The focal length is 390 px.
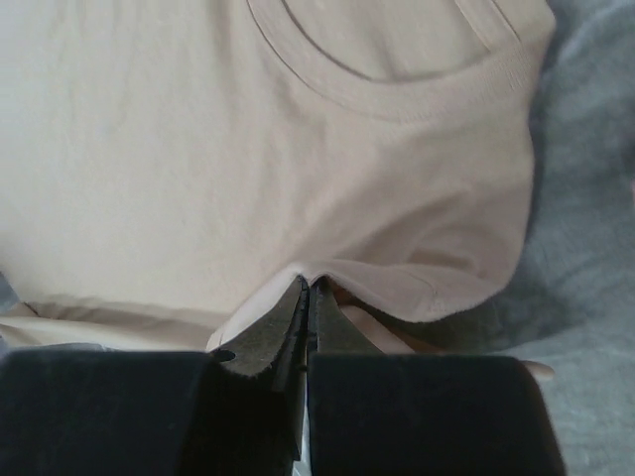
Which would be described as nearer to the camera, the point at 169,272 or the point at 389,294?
the point at 389,294

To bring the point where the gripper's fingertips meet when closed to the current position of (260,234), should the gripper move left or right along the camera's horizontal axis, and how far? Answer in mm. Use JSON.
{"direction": "left", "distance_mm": 38}

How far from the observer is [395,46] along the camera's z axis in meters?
0.178

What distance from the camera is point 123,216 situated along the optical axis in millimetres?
337

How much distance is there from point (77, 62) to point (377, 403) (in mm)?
356

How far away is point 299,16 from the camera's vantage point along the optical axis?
0.196m

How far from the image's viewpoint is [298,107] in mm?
214

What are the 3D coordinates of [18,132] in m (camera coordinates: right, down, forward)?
(-0.298, -0.101, 0.375)

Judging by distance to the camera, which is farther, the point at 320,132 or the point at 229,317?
the point at 229,317

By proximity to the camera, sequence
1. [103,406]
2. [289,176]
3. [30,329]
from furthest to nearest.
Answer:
[30,329], [289,176], [103,406]

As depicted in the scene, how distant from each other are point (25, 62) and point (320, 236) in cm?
30.6

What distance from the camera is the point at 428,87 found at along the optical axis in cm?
17.7

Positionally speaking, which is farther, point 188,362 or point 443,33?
point 443,33

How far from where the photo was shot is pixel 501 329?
20.1 cm

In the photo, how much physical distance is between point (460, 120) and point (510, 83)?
2.4cm

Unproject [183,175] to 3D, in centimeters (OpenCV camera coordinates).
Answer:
(-10.2, -4.4, 28.0)

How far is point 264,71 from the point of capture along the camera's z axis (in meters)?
0.217

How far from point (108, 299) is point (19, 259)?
0.186m

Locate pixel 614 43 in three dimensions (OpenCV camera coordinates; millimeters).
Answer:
(105, -70, 140)

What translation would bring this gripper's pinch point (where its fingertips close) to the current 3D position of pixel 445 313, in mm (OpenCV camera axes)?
(66, 21, 46)

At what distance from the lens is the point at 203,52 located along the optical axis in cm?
23.2

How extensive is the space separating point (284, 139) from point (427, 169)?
0.085 m

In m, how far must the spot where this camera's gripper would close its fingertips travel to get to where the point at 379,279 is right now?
0.039

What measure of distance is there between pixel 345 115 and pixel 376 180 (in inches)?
1.47

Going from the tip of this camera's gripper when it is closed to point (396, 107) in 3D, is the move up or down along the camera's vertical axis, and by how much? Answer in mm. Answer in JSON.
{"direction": "up", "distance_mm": 80}

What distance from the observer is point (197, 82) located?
0.243 metres

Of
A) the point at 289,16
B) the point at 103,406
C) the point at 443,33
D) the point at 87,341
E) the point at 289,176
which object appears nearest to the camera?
the point at 103,406
